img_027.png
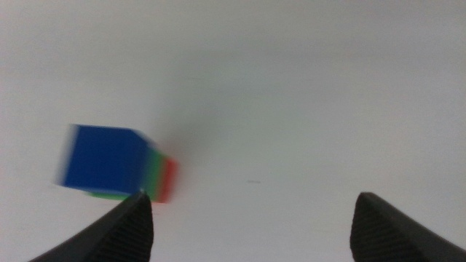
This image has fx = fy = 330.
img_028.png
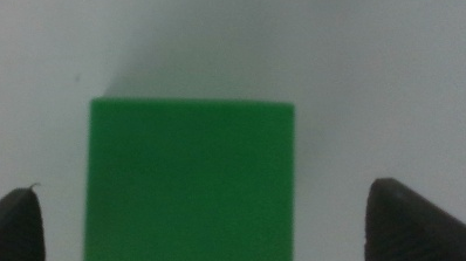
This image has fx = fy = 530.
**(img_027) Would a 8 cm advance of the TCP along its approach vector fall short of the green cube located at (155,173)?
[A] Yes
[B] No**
A

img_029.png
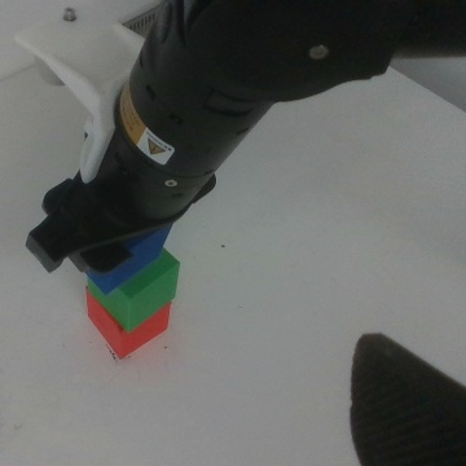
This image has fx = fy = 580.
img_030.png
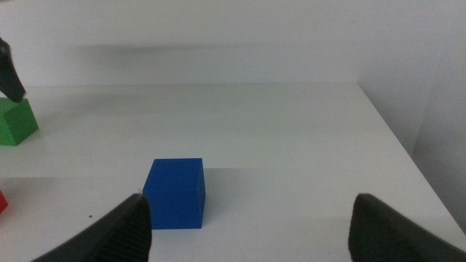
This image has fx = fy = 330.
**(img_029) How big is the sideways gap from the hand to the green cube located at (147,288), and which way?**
0.8 cm to the left.

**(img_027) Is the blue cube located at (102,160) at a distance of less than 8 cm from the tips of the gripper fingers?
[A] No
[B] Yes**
A

